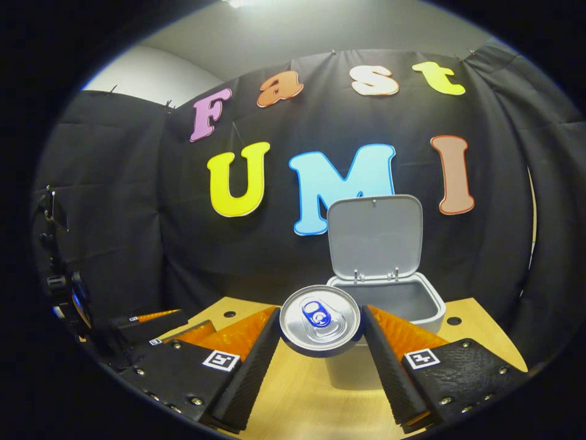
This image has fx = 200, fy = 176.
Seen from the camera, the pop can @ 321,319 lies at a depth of twelve centimetres.
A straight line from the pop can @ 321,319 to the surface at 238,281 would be seventy-six centimetres long.
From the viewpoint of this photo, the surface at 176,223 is eighty-five centimetres away.
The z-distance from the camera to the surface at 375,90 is fifty-two centimetres.
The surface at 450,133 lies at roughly forty-three centimetres from the camera.
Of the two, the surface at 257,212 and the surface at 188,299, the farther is the surface at 188,299.
